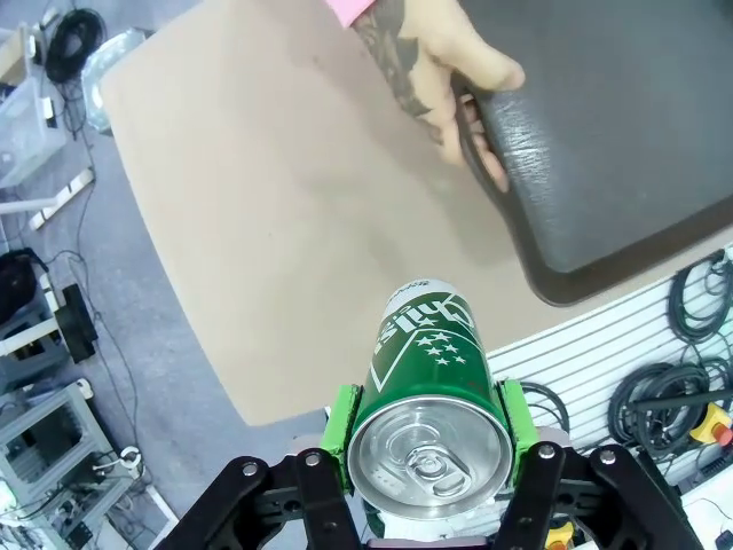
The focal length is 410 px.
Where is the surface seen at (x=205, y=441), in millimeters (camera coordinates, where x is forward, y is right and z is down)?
(1720, -766, 682)

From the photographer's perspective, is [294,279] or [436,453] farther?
[294,279]

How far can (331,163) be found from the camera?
48.2 cm

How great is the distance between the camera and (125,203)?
1.453m

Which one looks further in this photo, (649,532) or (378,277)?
(378,277)

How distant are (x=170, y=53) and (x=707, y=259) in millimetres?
935

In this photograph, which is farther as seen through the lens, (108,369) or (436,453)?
(108,369)

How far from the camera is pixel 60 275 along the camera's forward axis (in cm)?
158.9

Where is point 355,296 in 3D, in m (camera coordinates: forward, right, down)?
(0.525, -0.021, 0.003)

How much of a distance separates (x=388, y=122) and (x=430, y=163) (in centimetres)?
7.0

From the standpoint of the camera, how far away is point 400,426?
0.116 m

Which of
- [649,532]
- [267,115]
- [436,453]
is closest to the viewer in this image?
[649,532]

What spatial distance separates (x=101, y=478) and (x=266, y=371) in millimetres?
1895

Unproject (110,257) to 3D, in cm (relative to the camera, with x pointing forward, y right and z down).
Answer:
(152.7, -111.9, -15.6)

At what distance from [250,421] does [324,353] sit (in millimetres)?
178

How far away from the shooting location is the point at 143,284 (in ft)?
5.049

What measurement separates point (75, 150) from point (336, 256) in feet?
5.451

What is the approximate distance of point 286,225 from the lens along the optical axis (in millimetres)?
509

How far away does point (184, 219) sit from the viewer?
522 millimetres

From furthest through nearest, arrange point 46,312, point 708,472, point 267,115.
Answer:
point 46,312 → point 708,472 → point 267,115

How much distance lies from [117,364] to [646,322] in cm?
200.6

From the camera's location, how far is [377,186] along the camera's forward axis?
48.4 cm

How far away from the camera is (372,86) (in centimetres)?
45.1
